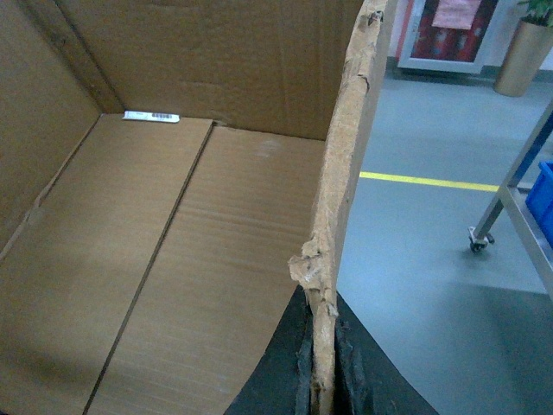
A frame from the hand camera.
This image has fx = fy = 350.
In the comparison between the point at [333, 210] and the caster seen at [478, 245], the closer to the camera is the point at [333, 210].
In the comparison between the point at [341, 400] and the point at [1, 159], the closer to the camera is the point at [341, 400].
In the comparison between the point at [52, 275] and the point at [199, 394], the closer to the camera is the point at [199, 394].
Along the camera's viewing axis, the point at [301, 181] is 12.6 in out.
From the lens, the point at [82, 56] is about 12.8 in away.
